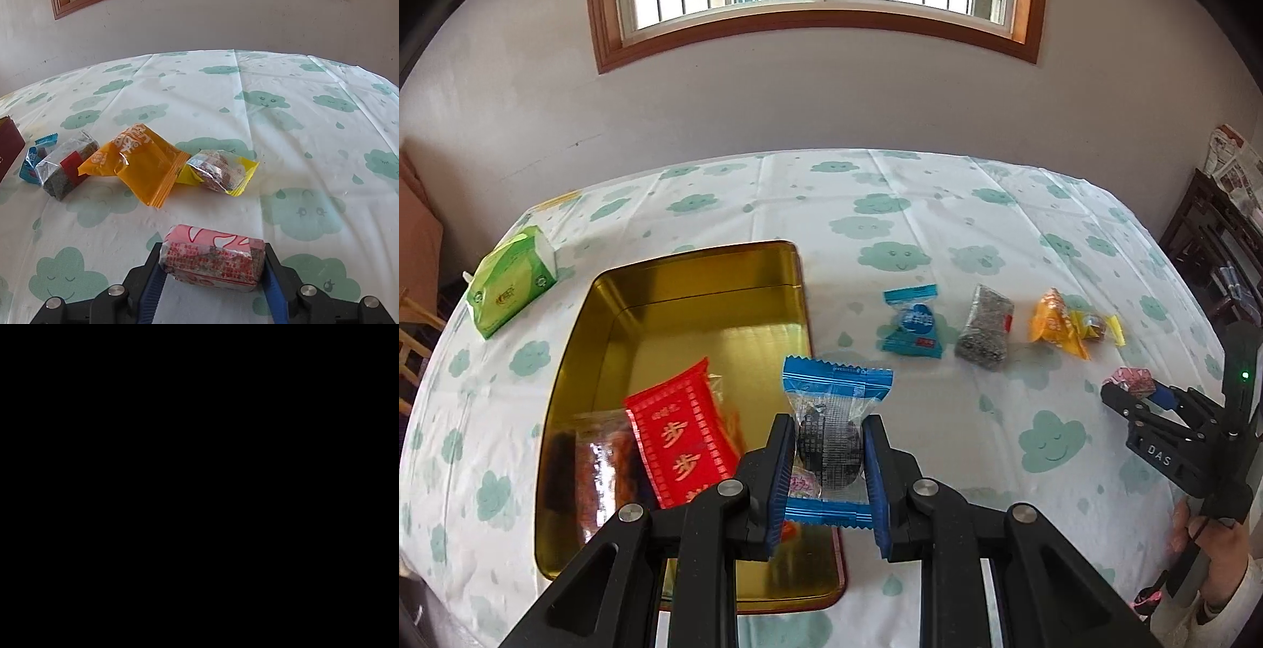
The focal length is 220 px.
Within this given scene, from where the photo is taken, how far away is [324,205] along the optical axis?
13.9 cm

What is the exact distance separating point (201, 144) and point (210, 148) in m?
0.011

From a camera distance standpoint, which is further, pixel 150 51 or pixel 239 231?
pixel 150 51

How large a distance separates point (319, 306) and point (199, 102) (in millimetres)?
239

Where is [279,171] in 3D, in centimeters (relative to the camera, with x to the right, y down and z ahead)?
(6.4, 0.7, 16.7)

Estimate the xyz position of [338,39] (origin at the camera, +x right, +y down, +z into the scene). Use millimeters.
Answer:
(684, -655, 839)

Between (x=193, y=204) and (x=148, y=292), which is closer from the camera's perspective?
(x=148, y=292)

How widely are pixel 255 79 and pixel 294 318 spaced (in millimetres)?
308

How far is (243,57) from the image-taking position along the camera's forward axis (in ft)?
1.307

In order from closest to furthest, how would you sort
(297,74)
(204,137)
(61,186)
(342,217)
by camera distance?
(342,217) → (61,186) → (204,137) → (297,74)

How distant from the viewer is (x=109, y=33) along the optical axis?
0.983 metres

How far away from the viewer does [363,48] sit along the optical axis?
0.820m

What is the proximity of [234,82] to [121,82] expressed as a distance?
7.24 inches

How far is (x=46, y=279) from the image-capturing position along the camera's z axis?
0.365 ft

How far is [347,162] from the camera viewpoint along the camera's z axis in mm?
171

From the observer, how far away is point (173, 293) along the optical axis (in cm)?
10.6

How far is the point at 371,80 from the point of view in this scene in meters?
0.336

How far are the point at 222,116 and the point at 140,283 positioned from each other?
0.621 feet

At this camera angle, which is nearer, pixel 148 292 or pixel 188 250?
pixel 148 292

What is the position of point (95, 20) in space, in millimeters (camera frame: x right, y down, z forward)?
(-572, -793, 929)

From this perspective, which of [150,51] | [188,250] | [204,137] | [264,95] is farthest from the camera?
[150,51]

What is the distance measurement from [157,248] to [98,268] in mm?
51

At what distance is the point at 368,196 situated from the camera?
0.462ft
